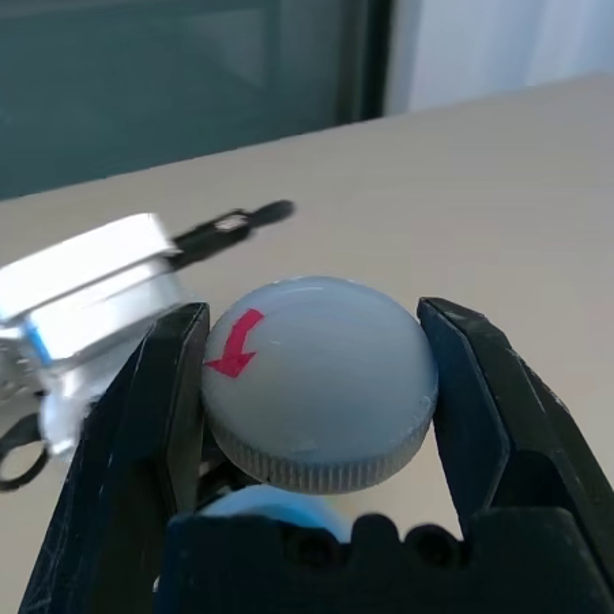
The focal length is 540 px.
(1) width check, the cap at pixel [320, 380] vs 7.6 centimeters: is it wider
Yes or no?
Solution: no
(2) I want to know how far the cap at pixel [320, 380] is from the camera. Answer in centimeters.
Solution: Somewhere near 11.2 centimeters.
